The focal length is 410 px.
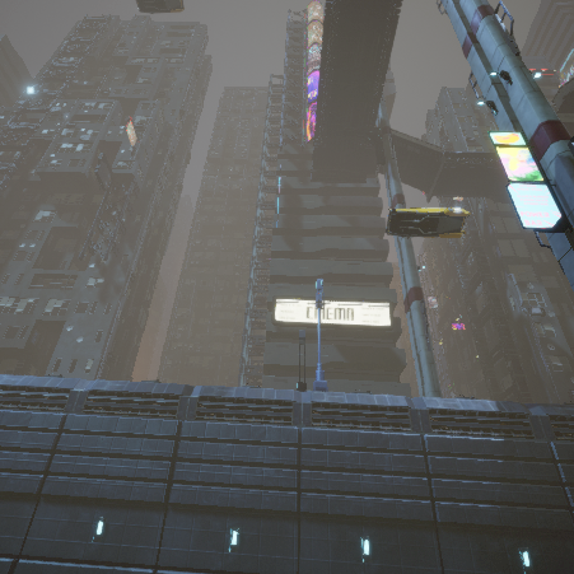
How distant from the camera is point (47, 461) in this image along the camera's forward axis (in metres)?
19.9

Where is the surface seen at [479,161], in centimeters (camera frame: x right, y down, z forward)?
(1853, -1234, 3950)

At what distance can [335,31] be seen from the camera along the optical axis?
3178cm

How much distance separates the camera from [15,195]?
47.6m

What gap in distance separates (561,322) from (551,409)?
19.9m

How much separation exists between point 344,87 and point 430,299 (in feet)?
115

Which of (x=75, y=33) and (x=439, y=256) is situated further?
(x=75, y=33)

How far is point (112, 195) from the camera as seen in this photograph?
48729 mm

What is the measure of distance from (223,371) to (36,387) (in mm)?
41850

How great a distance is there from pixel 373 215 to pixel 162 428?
3333 cm

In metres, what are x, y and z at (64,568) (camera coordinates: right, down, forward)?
(-9.41, 11.74, 17.75)

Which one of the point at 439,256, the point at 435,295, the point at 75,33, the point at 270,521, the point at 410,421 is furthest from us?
the point at 75,33

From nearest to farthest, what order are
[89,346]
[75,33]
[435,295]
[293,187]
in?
[89,346] → [293,187] → [435,295] → [75,33]

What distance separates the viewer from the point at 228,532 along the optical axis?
61.7ft

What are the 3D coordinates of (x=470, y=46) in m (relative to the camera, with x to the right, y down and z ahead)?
(8.94, -11.81, 19.45)

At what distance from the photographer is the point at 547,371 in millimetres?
34073

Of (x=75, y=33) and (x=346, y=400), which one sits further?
(x=75, y=33)

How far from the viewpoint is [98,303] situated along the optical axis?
133 feet

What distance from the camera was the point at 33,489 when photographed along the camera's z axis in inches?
756

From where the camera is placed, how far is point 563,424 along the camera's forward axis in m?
21.9

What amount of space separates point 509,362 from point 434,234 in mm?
21925

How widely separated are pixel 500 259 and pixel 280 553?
3389cm

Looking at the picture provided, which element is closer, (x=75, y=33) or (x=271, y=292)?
(x=271, y=292)
